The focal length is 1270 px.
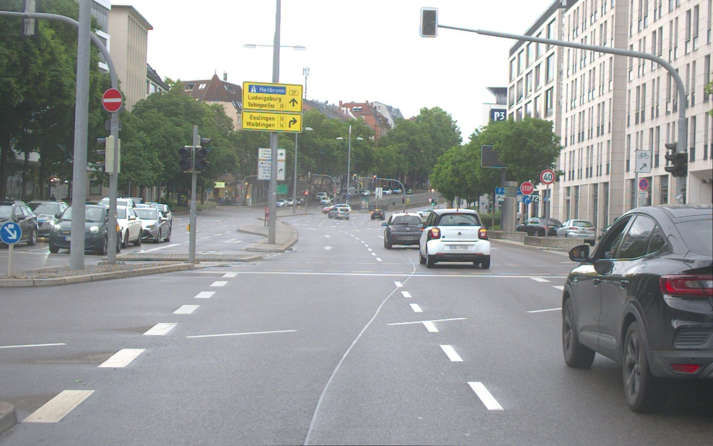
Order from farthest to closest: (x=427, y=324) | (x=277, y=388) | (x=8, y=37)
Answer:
1. (x=8, y=37)
2. (x=427, y=324)
3. (x=277, y=388)

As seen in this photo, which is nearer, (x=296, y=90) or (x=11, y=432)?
(x=11, y=432)

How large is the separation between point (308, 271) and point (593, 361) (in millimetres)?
17294

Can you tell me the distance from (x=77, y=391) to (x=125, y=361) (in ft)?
6.69

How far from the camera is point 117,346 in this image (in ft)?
46.0

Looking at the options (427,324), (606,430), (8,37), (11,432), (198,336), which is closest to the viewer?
(11,432)

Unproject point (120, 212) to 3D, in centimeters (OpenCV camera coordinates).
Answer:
(-740, -18, 4038)

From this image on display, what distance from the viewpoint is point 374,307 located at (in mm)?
19230

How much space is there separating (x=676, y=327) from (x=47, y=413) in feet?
15.4

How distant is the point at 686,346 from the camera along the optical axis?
8.39 m

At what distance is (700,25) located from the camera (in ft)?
251

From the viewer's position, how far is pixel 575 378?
11.8 metres

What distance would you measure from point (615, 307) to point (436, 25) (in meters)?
22.1

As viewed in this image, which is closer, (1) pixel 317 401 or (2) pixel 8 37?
(1) pixel 317 401

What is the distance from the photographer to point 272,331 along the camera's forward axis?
626 inches

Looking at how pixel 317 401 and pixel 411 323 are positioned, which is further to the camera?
pixel 411 323

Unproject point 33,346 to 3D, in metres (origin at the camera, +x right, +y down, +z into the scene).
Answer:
(-3.49, 1.39, 13.87)

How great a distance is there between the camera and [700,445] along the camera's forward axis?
27.5 ft

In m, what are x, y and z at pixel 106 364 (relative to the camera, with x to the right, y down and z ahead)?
(-2.41, 1.41, 12.38)

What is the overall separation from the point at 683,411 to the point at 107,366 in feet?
19.0

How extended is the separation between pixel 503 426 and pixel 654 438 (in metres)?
1.13

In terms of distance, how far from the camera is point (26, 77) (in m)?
63.4

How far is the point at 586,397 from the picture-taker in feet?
34.9
